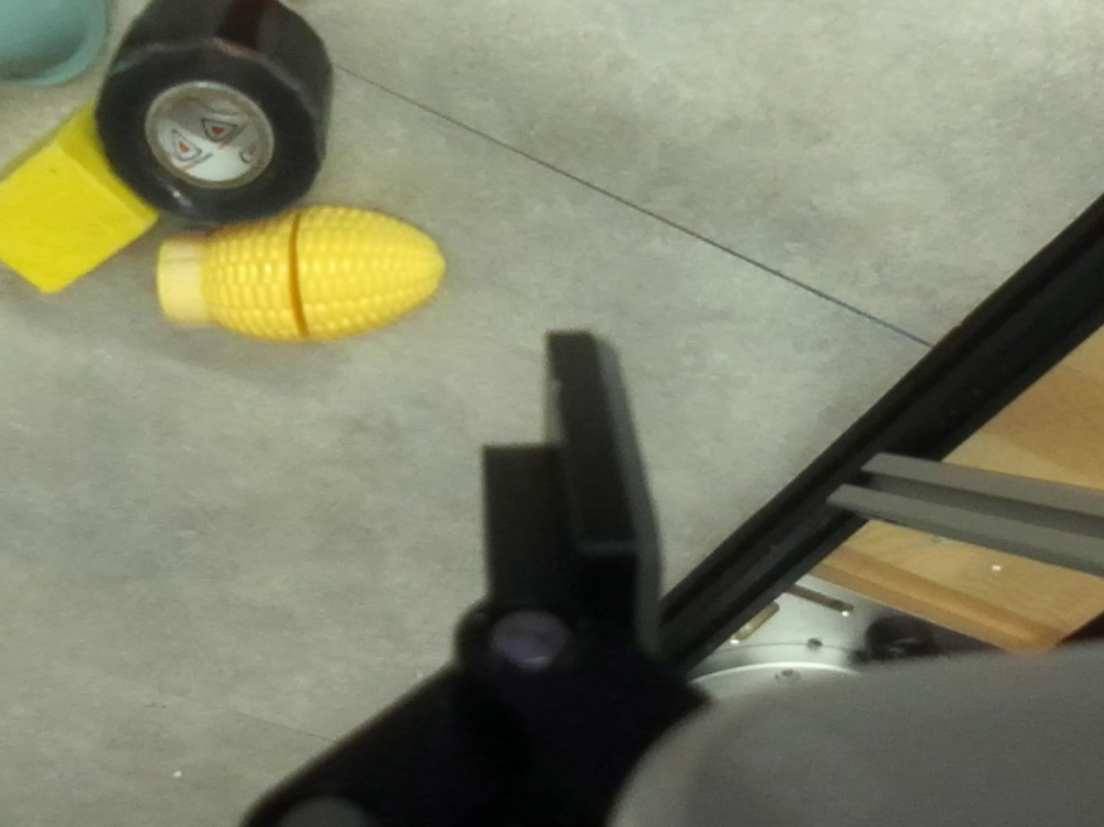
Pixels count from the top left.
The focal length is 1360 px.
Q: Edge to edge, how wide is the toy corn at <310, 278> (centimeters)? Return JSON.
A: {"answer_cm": 3.7}
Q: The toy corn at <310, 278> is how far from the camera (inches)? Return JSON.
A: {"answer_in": 14.5}
